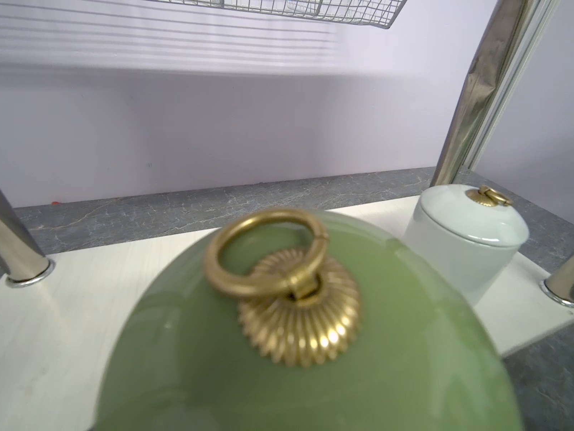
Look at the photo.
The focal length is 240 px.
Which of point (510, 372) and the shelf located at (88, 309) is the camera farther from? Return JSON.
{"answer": "point (510, 372)"}
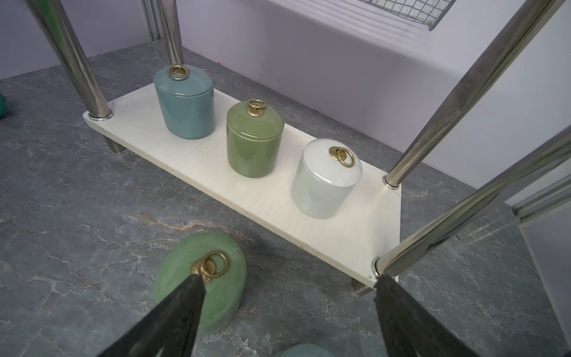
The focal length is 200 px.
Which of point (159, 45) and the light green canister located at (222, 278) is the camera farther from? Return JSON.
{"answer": "point (159, 45)"}
